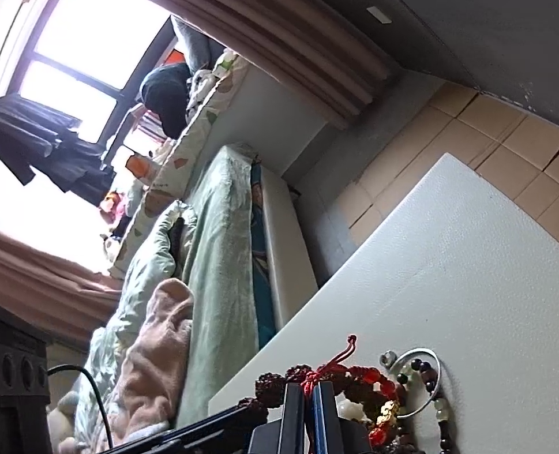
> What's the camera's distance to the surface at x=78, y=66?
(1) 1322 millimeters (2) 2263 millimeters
(2)
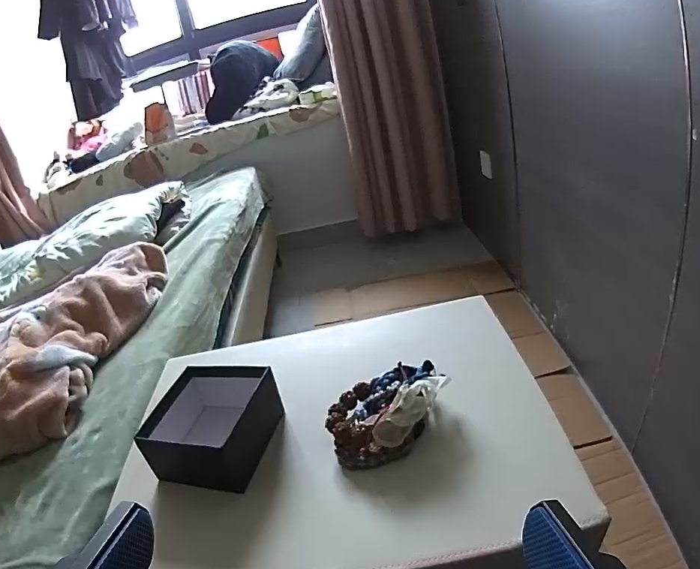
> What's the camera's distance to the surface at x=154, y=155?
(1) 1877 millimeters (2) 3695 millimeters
(1)
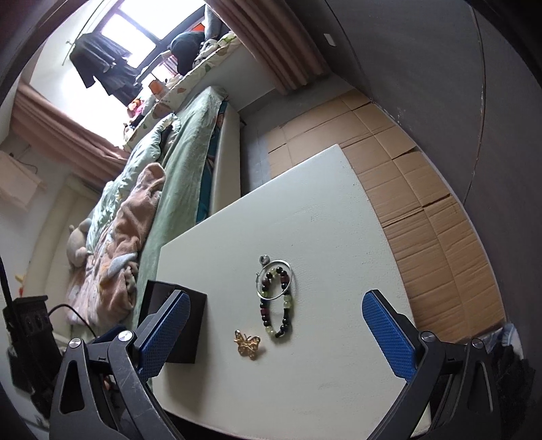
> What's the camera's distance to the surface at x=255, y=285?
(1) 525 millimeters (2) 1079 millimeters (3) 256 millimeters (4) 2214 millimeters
(3)
